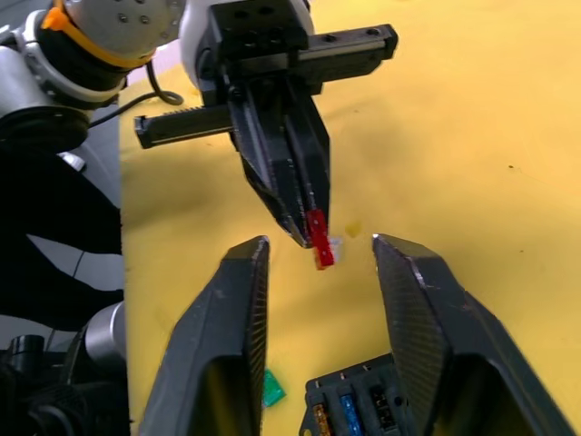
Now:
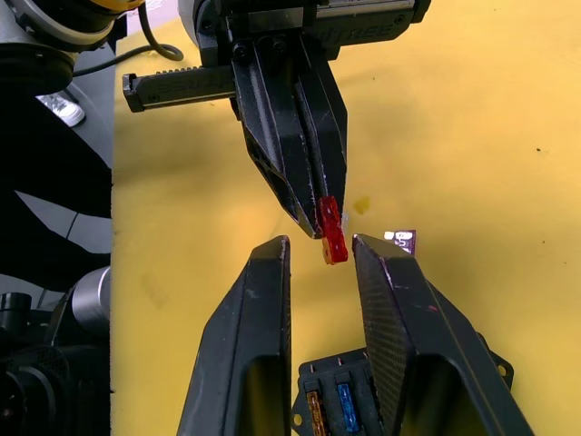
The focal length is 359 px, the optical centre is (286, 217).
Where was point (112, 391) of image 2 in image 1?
[131, 421]
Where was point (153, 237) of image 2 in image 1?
[163, 272]
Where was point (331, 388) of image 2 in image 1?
[335, 400]
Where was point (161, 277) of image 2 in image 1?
[172, 309]
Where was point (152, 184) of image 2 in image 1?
[158, 223]
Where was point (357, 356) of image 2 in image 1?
[358, 370]
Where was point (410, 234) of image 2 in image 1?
hidden
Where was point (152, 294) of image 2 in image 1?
[165, 326]
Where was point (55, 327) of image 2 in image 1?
[70, 366]
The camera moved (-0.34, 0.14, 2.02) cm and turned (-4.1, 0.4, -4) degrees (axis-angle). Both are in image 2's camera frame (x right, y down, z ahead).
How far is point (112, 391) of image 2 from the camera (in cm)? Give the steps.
In image 1: (131, 421)
Lens distortion: small
With the camera's turn undone = (131, 421) rotated by (4.1, -0.4, 4) degrees = (121, 378)
Shift in y = 378 - 391 = -13 px
Pixels from centre = 378 - 217 = 161 px
Depth = (focal length * move down - pixels from centre * move ahead) / shift = (359 * 0.14 - 161 * 2.02) / (-13) = (50.26 - 325.22) / (-13) = -274.96 / (-13) = 21.2 cm
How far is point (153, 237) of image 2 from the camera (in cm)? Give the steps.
In image 1: (163, 272)
Lens distortion: small
With the camera's turn undone = (163, 272) rotated by (4.1, -0.4, 4) degrees = (158, 237)
Shift in x = 158 - 153 = 5 px, too small to triangulate
Depth by eye ~ 25.6 cm
